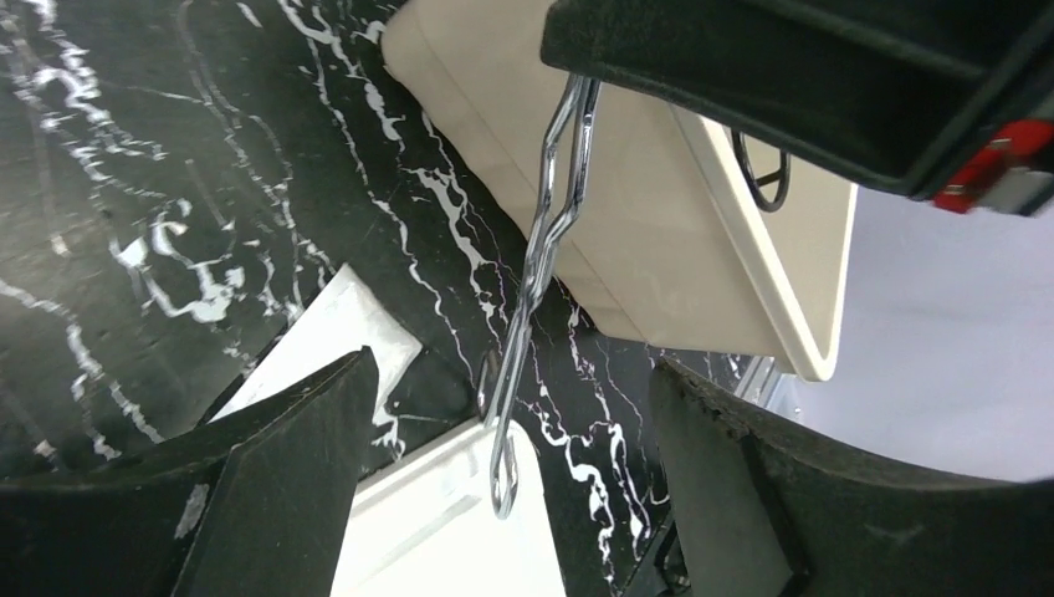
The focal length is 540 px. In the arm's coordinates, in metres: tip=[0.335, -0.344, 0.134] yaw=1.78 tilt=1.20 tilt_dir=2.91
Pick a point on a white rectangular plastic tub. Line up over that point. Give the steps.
White rectangular plastic tub: pixel (692, 273)
Where the gripper would land: (308, 369)
Offset right in the picture ≈ 0.140 m
Offset up in the picture ≈ 0.048 m
Picture right, in the arm's axes = (cos(yaw), sin(yaw)) = (cos(1.78), sin(1.78)) = (-0.208, 0.978)
Picture up, in the arm's axes = (-sin(yaw), cos(yaw)) = (-0.978, -0.208)
Move = offset right × picture right + offset up × picture up = 0.140 × (-0.208, 0.978) + 0.048 × (-0.978, -0.208) = (-0.076, 0.127) m
New position = tip + move = (0.335, -0.344) + (-0.076, 0.127) = (0.259, -0.217) m
Distance to move = √((-0.076)² + 0.127²) = 0.148 m
Lined up before moving (within 0.02 m)? 0.148 ≥ 0.02, so no
